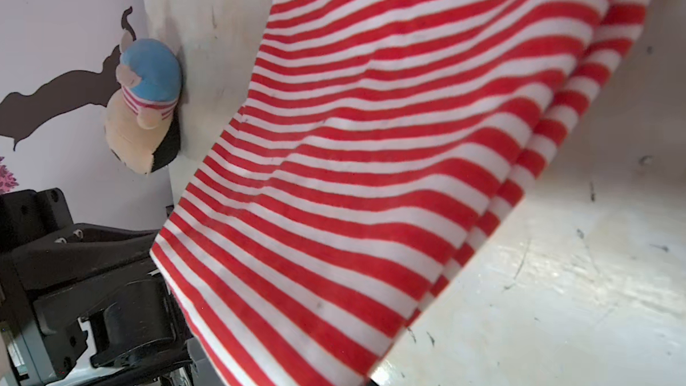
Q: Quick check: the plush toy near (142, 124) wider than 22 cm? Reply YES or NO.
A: NO
